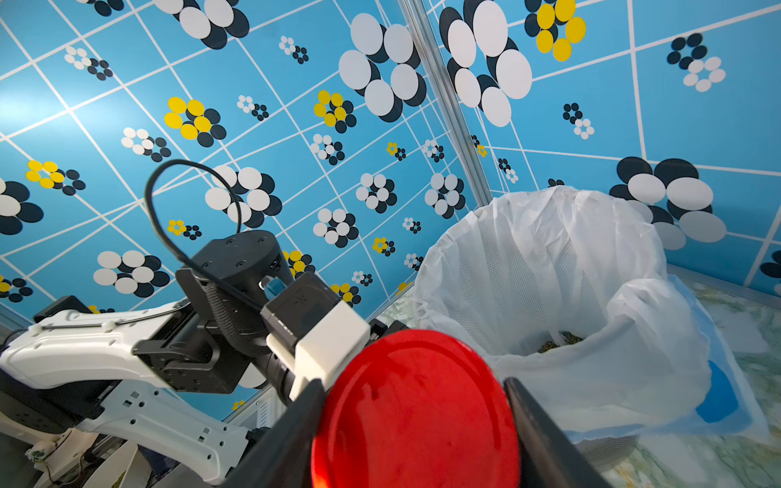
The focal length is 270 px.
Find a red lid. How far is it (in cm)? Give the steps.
Location: (419, 425)
Endpoints: (324, 409), (510, 409)
Size in the image = 510 - 324 = 186 px
Actual size ≈ 5.6 cm
Depth = focal length × actual size / size in the image = 270 × 5.6 / 186 = 8.1 cm
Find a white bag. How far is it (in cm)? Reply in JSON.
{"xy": [551, 261], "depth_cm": 39.0}
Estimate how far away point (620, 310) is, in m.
0.200
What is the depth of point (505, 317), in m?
0.448
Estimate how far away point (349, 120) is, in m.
0.657
